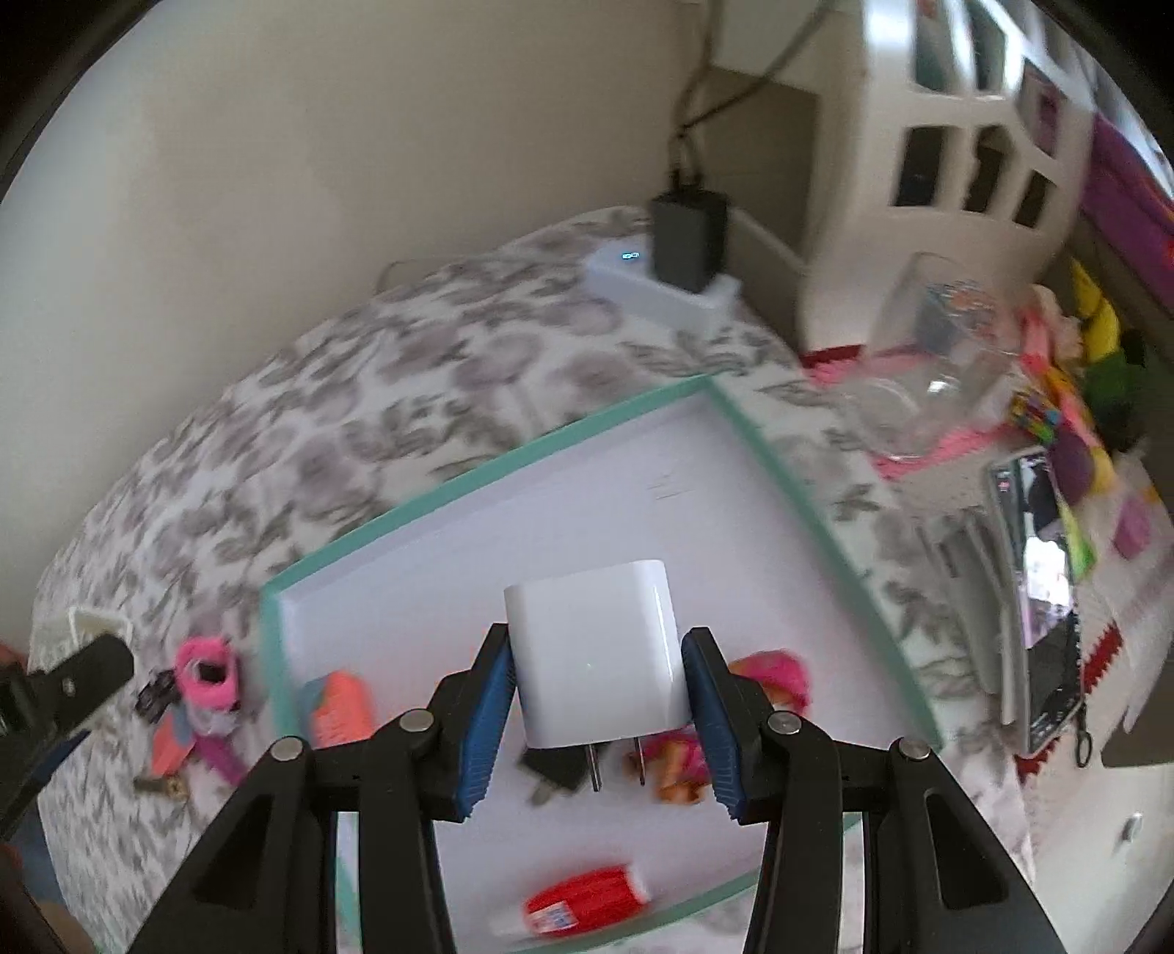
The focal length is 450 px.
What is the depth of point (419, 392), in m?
0.305
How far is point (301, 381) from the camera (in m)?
0.342
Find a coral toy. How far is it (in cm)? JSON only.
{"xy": [342, 705], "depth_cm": 18.9}
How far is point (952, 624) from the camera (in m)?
0.186
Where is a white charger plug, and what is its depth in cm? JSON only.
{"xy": [599, 654], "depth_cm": 10.5}
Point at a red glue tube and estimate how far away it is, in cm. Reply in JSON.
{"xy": [580, 900], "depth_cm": 14.0}
